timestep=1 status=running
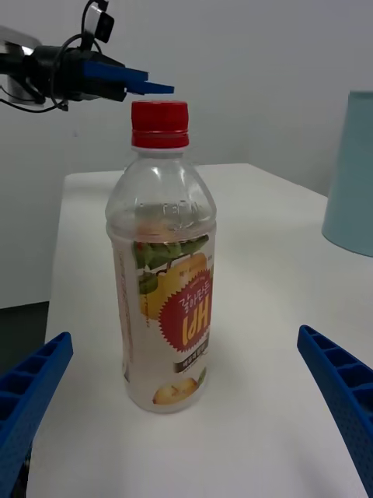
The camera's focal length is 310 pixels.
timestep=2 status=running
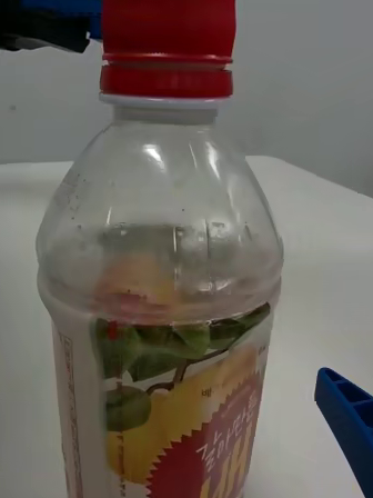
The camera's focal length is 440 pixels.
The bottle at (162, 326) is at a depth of 9.6 centimetres.
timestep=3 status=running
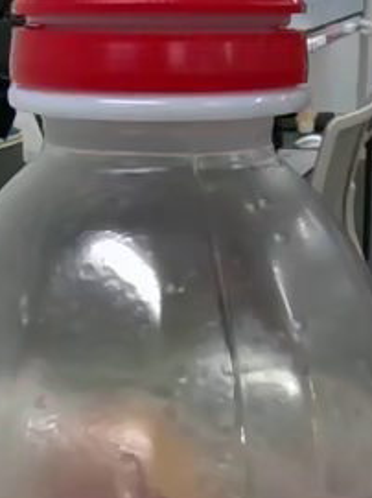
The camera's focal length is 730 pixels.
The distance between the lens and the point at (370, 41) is 483.8 centimetres.
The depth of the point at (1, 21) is 73.0 centimetres.
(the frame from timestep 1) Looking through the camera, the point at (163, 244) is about 16.4 centimetres away.
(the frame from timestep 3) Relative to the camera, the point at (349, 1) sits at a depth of 413.9 centimetres.
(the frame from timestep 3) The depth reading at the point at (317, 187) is 191.2 centimetres.
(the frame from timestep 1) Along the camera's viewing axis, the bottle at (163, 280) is 17.5 centimetres out.
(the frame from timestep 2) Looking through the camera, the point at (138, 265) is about 9.5 centimetres away.
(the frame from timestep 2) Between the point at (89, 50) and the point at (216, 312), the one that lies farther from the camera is the point at (89, 50).
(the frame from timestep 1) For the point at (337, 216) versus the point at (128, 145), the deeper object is the point at (128, 145).
